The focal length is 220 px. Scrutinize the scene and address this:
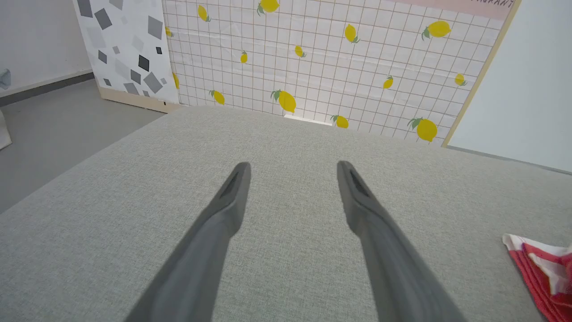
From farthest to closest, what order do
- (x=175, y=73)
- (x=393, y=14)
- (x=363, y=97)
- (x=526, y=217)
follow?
1. (x=175, y=73)
2. (x=363, y=97)
3. (x=393, y=14)
4. (x=526, y=217)

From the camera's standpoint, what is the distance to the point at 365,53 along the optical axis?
2.444 feet

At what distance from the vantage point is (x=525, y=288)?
0.183 m

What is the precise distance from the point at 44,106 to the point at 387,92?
1615 millimetres

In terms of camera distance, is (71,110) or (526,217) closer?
(526,217)

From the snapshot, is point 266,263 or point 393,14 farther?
point 393,14

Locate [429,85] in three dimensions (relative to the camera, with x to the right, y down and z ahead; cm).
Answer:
(49.1, -23.3, 73.7)

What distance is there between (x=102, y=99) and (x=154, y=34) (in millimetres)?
578

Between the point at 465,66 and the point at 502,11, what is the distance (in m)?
0.164

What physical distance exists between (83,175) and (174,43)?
0.820 meters

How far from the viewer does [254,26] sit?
79.3 cm

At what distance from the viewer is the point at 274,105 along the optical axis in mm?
928

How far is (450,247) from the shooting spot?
0.704 feet

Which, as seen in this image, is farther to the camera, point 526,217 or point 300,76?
point 300,76

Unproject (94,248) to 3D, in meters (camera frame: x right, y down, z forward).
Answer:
(-0.173, 0.086, 0.196)

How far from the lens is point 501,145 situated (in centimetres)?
85.4

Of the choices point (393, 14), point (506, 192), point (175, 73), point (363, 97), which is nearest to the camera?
point (506, 192)

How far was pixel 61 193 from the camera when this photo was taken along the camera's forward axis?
0.796 feet

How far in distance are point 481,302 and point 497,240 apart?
87 millimetres

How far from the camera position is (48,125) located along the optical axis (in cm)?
93.9

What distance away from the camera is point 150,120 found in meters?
1.031

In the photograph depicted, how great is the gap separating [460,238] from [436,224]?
0.025 meters

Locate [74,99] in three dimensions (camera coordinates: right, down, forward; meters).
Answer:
(-1.135, -0.299, 1.164)
